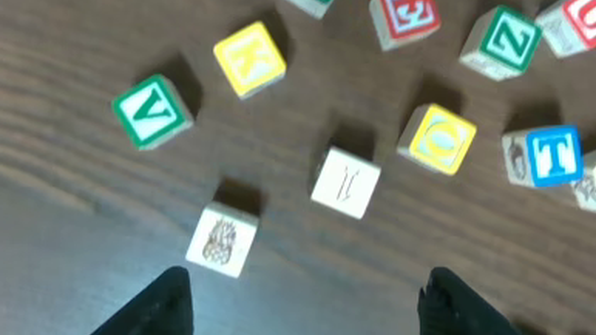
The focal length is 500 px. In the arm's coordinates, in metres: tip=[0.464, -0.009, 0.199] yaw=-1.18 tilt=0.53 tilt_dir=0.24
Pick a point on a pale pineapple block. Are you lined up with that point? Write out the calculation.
Pale pineapple block: at (226, 232)
Where the gripper would land: (271, 200)
Offset right in the image ≈ -0.024 m
Offset up in the image ≈ -0.015 m
Image right, in the arm's axes = (cos(yaw), sin(yaw)) = (cos(-1.18), sin(-1.18)) = (0.381, -0.925)
Image up, in the arm's axes = (-sin(yaw), cos(yaw)) = (0.925, 0.381)
Move = offset right · image right + offset up · image up = -0.024 · (0.381, -0.925) + (-0.015) · (0.925, 0.381) = (-0.023, 0.016) m
Target = tip + move = (0.464, -0.009) + (-0.023, 0.016) = (0.441, 0.007) m
Distance to move = √((-0.023)² + 0.016²) = 0.028 m
Lined up (within 0.02 m)? 0.028 ≥ 0.02, so no
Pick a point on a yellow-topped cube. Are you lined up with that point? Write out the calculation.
Yellow-topped cube: at (249, 57)
Where the gripper would land: (271, 200)
Offset right in the image ≈ -0.014 m
Offset up in the image ≈ 0.078 m
Image right, in the arm's axes = (cos(yaw), sin(yaw)) = (cos(-1.18), sin(-1.18)) = (0.381, -0.925)
Image up, in the arm's axes = (-sin(yaw), cos(yaw)) = (0.925, 0.381)
Move = offset right · image right + offset up · image up = -0.014 · (0.381, -0.925) + 0.078 · (0.925, 0.381) = (0.067, 0.043) m
Target = tip + move = (0.464, -0.009) + (0.067, 0.043) = (0.531, 0.034) m
Distance to move = √(0.067² + 0.043²) = 0.080 m
Lined up (within 0.02 m)? 0.080 ≥ 0.02, so no
